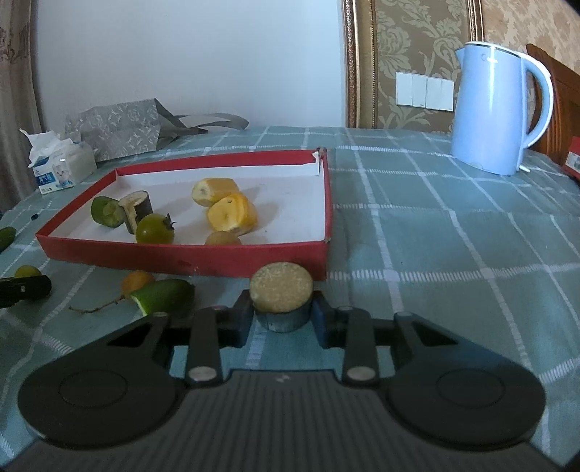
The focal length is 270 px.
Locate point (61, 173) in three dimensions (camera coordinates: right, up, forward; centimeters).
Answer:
(-45.4, 11.8, 41.4)

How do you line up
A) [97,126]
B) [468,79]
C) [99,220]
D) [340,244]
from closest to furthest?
[340,244] → [99,220] → [468,79] → [97,126]

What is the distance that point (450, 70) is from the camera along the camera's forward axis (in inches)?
21.05

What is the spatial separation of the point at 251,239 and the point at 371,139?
0.383 meters

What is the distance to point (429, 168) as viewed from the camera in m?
0.372

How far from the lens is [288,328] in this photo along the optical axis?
0.436ft

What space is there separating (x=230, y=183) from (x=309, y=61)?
587 millimetres

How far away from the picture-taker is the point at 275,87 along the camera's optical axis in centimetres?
71.3

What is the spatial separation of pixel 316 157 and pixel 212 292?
0.220 metres

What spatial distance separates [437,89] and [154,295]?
2.547ft

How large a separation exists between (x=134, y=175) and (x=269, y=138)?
27.6cm

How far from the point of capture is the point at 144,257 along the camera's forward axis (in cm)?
19.9

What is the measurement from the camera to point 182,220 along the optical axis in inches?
10.96

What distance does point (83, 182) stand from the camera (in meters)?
0.448

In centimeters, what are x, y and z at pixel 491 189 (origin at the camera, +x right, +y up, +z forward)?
(31.1, 6.0, 30.9)

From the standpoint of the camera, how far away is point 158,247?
189 millimetres

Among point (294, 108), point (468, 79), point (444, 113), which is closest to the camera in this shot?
point (468, 79)

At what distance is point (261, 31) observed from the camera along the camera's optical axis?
62.1cm

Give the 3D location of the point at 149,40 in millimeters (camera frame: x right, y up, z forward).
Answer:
(-429, 615, 640)

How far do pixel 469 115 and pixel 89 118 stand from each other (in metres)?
0.806

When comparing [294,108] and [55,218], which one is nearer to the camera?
[55,218]

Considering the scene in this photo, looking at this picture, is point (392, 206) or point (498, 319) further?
point (392, 206)

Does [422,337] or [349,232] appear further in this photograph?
[349,232]
